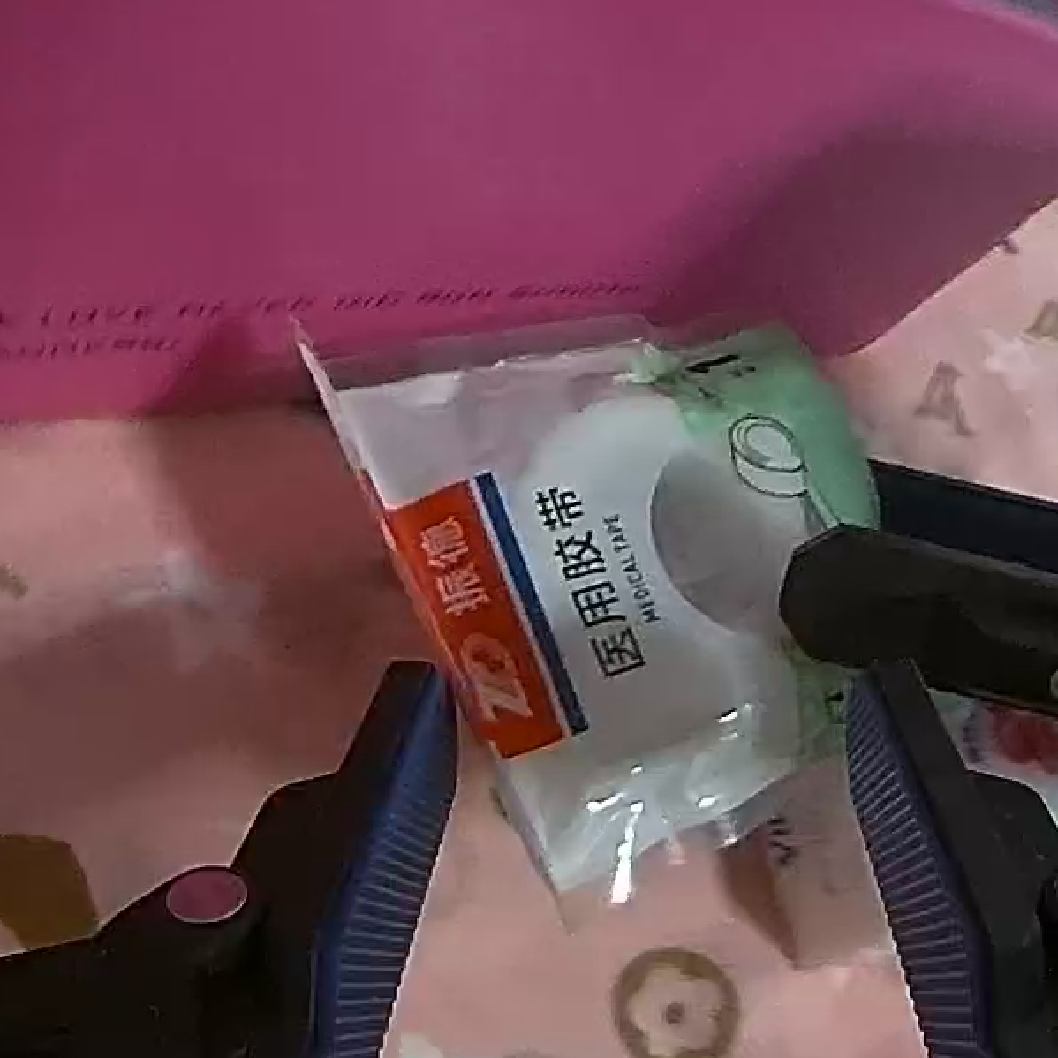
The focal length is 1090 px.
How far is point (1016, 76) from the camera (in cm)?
16.9
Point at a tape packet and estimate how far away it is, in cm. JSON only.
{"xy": [619, 599], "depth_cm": 14.0}
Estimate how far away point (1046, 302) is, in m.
0.34
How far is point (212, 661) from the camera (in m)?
0.14
